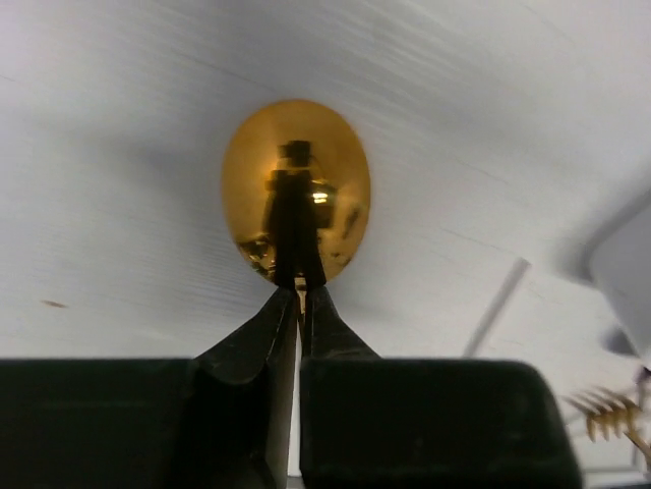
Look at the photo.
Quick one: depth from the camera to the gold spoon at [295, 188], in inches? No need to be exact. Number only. 4
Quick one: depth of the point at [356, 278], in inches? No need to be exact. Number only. 6
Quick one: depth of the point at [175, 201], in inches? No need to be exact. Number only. 5
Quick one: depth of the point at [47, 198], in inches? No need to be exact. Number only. 5
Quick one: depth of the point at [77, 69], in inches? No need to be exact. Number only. 4
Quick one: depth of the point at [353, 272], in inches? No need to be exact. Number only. 6
